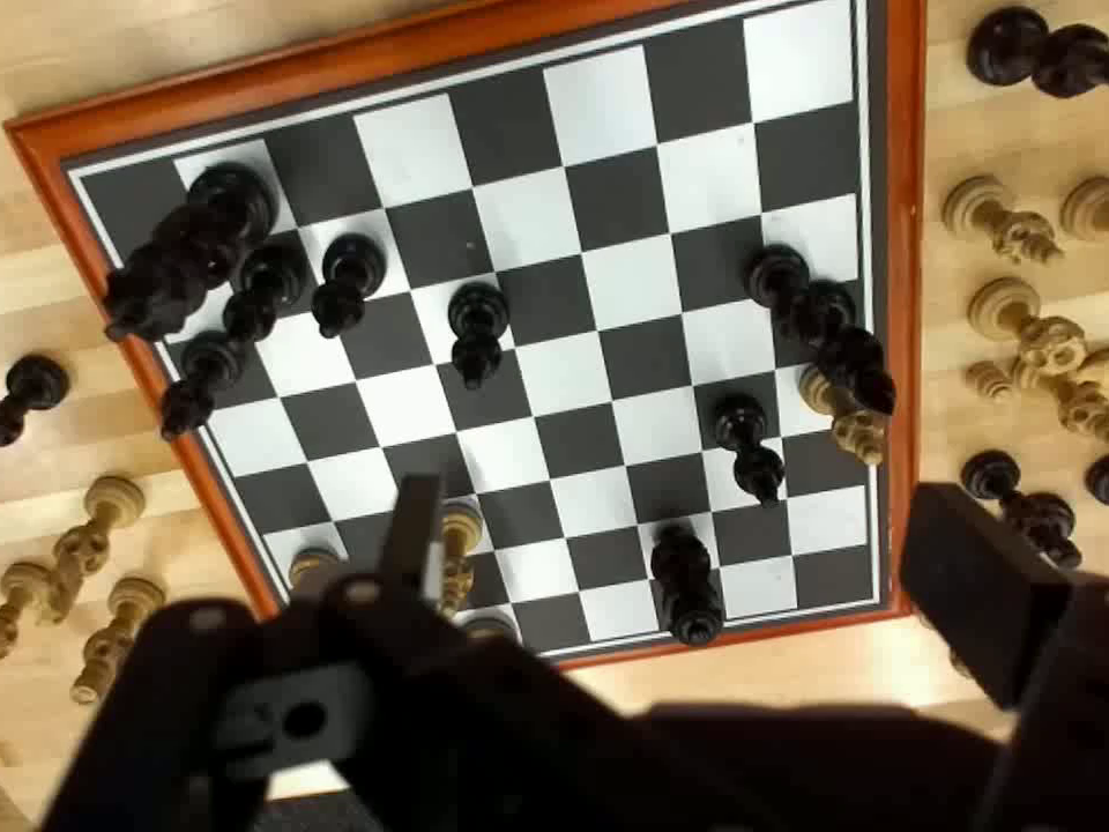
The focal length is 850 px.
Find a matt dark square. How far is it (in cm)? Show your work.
Location: (611, 183)
Edges: (574, 209), (662, 189)
Size in the image = sqrt((662 - 574)^2 + (209 - 189)^2) = 90 px
Physical size ≈ 3.8 cm
Distance from the camera = focal length * physical size / size in the image = 850 * 3.8 / 90 = 35.9 cm
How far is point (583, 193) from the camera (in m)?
0.36
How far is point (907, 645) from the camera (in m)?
0.52
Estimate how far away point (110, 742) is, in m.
0.09
